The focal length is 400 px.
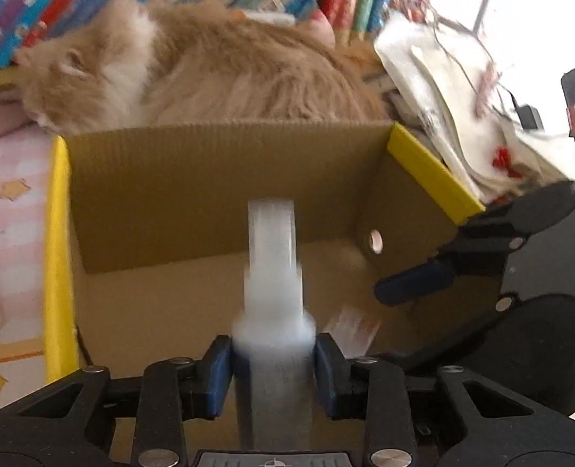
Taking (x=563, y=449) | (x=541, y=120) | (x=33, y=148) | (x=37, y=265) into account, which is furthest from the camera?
(x=541, y=120)

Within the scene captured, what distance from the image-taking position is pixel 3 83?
0.41m

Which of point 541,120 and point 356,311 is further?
point 541,120

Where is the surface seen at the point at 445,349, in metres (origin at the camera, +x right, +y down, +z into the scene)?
(0.059, 0.043, 0.136)

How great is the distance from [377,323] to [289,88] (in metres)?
0.21

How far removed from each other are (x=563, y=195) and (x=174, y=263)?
0.850 ft

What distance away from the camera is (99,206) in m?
0.23

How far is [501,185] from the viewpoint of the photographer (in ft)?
1.48

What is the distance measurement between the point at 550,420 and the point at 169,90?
1.200 feet

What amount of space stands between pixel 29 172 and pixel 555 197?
432 millimetres

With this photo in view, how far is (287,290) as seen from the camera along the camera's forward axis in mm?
131

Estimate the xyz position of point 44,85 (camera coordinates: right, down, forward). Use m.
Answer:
(-0.254, -0.159, 0.342)

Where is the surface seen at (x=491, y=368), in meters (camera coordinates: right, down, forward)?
(0.067, 0.043, 0.112)

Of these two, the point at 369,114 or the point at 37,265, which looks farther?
the point at 369,114

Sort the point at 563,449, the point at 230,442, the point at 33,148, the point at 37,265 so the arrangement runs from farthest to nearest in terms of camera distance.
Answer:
the point at 33,148
the point at 37,265
the point at 230,442
the point at 563,449

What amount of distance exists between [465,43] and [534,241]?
0.57 metres

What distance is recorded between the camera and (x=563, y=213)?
14.6 cm

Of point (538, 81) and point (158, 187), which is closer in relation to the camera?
point (158, 187)

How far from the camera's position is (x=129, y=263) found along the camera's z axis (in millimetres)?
274

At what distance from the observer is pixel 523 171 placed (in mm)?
459

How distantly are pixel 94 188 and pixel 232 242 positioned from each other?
0.378ft

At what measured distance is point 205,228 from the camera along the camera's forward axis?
281mm

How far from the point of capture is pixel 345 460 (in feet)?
0.19
